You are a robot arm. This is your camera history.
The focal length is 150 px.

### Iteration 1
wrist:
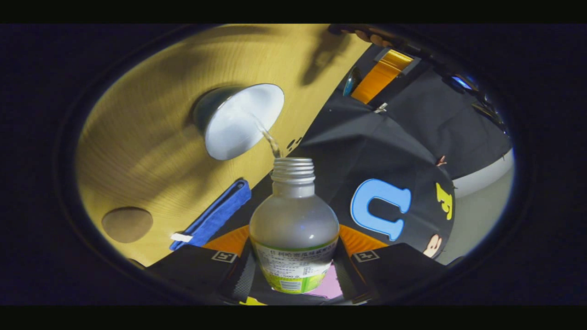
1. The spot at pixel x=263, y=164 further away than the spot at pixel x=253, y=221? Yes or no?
Yes.
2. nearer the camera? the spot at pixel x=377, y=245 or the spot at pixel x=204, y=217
The spot at pixel x=377, y=245.

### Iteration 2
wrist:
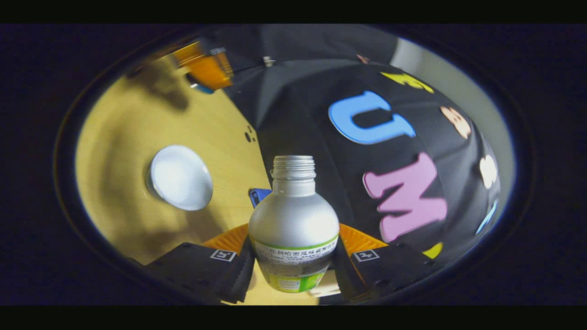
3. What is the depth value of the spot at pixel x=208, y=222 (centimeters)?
About 19.5 cm.
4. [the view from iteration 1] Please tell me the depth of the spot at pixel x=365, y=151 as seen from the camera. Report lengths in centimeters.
About 54.9 cm.
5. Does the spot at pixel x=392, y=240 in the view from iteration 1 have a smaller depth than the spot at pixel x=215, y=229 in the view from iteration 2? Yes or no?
No.
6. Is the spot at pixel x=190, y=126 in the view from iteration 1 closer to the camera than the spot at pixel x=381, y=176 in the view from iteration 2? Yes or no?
Yes.
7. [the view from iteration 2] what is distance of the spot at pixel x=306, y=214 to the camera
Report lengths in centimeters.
About 8.1 cm.
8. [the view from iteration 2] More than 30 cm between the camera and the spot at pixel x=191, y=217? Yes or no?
No.
